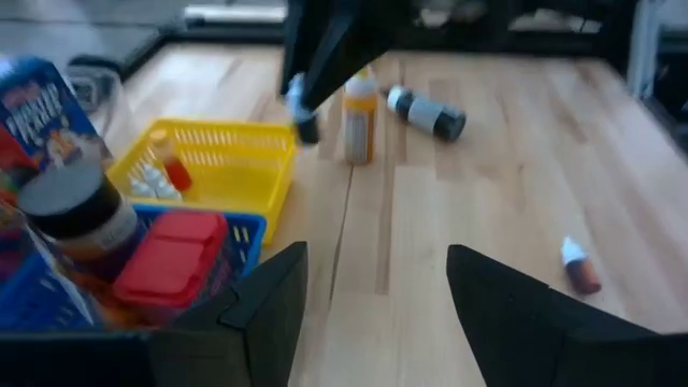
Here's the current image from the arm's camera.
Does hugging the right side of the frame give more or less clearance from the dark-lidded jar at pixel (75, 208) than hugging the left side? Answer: more
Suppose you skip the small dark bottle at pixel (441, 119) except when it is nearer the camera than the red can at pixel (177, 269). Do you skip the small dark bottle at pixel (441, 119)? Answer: yes
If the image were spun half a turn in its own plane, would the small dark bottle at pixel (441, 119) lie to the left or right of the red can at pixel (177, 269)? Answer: left
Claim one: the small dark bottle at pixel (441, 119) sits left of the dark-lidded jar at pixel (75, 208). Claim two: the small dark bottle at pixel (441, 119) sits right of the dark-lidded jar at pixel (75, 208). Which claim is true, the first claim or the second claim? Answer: the second claim
